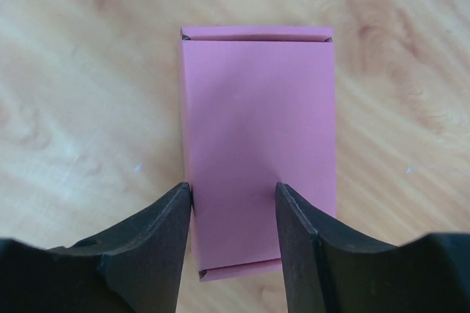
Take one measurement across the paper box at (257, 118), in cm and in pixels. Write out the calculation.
Real size ≈ 12.7 cm
Endpoints: (256, 26), (261, 272)
Size in the image = √((261 − 256)² + (272 − 26)²) = 246 px
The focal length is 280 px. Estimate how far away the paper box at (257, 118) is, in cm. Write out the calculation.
Distance = focal length × real size / size in the image = 280 × 12.7 / 246 = 14.5 cm
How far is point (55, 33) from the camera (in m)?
0.14
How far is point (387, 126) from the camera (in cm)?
19.1
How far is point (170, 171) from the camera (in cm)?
16.3
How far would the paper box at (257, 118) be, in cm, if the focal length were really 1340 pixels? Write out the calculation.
Distance = focal length × real size / size in the image = 1340 × 12.7 / 246 = 69.2 cm
